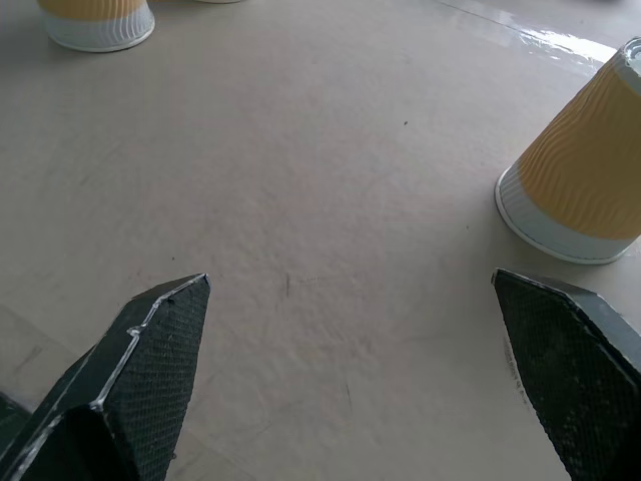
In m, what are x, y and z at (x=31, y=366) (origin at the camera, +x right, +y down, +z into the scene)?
(-0.105, 0.047, 0.144)

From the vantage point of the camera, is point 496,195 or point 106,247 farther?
point 496,195

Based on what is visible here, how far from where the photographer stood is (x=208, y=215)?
0.625 ft

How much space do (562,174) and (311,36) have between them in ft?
0.653

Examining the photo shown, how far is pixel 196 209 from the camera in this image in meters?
0.192

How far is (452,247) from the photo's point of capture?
192 mm

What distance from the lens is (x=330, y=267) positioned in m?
0.180

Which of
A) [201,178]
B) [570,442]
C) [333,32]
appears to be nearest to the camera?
[570,442]

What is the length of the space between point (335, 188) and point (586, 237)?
5.12 inches

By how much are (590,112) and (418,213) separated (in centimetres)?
8.4

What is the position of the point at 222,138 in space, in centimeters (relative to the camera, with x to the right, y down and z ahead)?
(-5.2, -5.7, 22.1)

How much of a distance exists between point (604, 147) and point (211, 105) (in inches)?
7.99

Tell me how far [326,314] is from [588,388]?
109mm

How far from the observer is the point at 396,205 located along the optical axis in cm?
20.3

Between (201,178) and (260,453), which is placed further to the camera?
(201,178)

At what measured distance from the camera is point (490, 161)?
227mm

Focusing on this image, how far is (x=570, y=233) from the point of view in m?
0.194

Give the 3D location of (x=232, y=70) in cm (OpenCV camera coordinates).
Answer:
(-5.4, -11.2, 25.8)

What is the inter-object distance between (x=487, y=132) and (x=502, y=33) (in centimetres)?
13.1

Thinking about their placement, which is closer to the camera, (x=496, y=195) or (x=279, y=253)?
(x=279, y=253)

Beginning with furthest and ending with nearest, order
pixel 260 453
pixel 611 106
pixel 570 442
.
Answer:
pixel 611 106, pixel 260 453, pixel 570 442

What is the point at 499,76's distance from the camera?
10.88 inches

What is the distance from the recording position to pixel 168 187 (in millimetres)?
198
